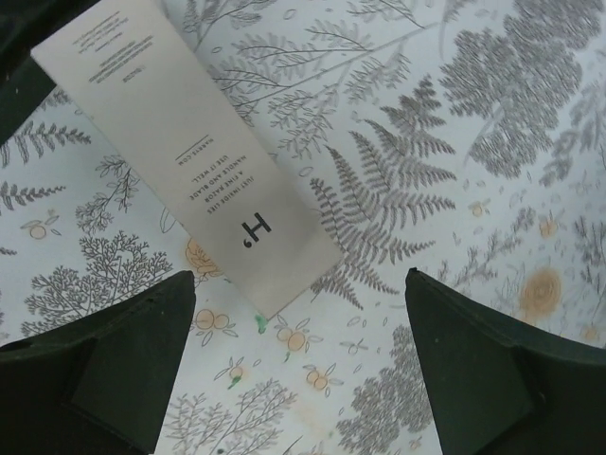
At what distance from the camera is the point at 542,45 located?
0.843ft

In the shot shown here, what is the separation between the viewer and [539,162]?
0.27 m

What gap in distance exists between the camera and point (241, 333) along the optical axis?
9.22 inches

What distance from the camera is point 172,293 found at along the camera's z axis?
4.87 inches

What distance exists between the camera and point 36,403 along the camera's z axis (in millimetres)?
62

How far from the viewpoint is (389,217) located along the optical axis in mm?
248

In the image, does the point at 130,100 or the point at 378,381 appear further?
the point at 378,381

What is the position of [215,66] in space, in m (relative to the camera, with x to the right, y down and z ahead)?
(-0.049, -0.092, 0.206)

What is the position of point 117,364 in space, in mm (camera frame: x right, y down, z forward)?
(-44, 32, 88)

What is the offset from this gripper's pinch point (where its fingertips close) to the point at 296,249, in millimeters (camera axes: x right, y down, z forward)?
(-2, -10, 49)

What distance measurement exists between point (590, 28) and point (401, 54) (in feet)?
0.50

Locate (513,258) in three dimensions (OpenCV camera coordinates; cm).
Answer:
(15.9, 2.0, 27.9)

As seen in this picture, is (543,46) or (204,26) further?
(543,46)

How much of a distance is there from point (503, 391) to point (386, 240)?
176mm

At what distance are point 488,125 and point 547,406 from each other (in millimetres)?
235

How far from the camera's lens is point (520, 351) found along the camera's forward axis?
0.07 metres

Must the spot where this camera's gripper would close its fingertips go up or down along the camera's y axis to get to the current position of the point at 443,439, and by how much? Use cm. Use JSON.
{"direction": "down", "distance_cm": 4.3}

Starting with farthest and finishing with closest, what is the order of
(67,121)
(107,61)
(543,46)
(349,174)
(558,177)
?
(558,177), (543,46), (349,174), (67,121), (107,61)

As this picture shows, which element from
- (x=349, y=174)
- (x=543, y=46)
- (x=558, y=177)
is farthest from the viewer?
(x=558, y=177)

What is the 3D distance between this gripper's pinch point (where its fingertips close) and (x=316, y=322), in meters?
0.11

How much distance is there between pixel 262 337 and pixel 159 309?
0.440 ft

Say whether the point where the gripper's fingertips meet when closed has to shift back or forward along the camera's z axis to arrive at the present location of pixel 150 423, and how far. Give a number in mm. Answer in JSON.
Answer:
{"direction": "back", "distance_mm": 43}

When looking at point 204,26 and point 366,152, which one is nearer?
point 204,26

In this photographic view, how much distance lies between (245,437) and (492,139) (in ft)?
0.87

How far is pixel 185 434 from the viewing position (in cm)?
23.5

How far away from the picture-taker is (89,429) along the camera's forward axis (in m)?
0.08

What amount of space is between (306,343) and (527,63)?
0.25 metres
